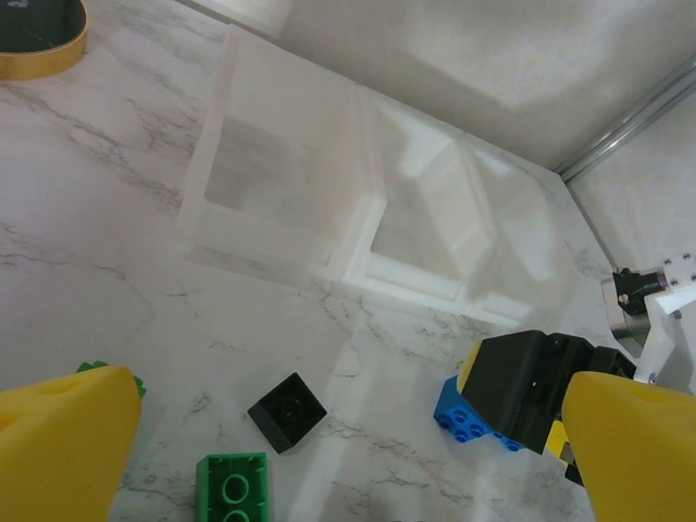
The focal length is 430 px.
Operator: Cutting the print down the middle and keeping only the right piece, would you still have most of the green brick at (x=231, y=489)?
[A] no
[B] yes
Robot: A
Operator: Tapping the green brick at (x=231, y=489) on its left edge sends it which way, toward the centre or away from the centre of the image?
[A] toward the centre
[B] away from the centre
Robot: A
